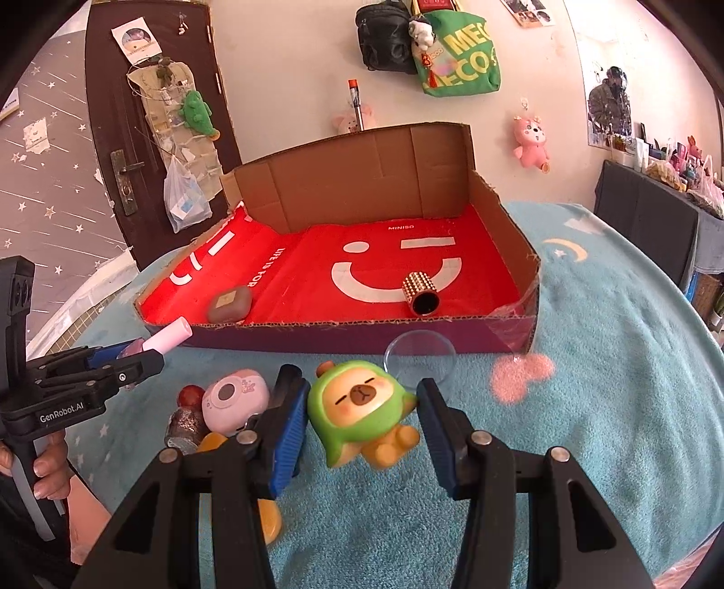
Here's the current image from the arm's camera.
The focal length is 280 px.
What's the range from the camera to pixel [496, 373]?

16.4 cm

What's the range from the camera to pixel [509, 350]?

17.1 cm

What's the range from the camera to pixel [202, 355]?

23.5 cm

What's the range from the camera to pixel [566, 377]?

14.4 cm

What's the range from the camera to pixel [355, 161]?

34.1 cm

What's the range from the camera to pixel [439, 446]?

8.0 cm

